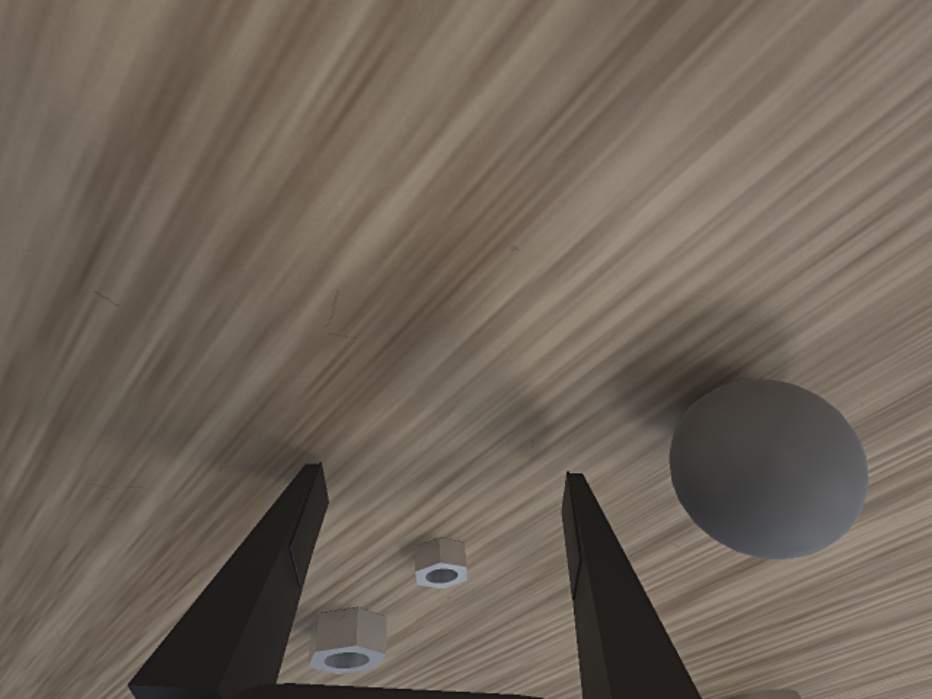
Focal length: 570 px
how much do we shift the wrist sideways to center the fingers on the point at [615, 485]
Round it.
=> 0.05 m to the right.
Does reaching the nut located at [347, 637] mean moving the hand left or right?
=> Left.
how far is the hand from the nut located at [440, 558] at the finger tips
Round it.
=> 0.04 m.
